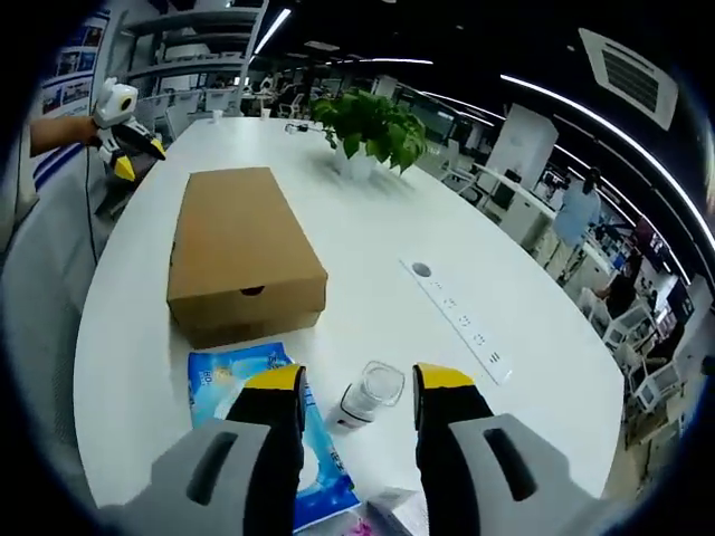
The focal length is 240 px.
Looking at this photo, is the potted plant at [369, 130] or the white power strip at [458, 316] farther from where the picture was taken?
The potted plant is the farther one.
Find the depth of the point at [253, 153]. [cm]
70.4 centimetres, roughly.
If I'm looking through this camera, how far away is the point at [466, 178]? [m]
Looks like 2.864 metres.
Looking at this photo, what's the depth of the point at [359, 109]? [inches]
It's 20.8 inches away.
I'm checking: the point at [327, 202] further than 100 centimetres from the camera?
No
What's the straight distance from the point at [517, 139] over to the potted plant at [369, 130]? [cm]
About 541.3 centimetres apart.
